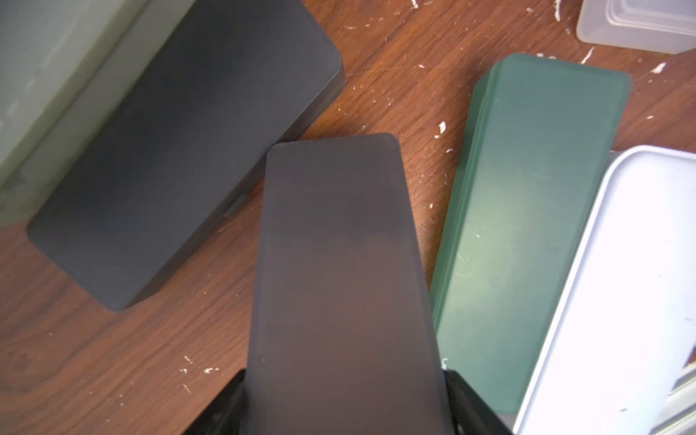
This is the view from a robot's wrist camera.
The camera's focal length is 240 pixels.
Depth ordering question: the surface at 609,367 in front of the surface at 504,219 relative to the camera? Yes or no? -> No
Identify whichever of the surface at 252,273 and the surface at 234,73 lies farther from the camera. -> The surface at 252,273
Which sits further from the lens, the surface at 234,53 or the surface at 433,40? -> The surface at 433,40
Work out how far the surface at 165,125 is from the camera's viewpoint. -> 0.134 m
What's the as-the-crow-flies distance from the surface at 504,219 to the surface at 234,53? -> 0.166 m
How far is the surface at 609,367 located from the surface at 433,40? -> 0.246 m
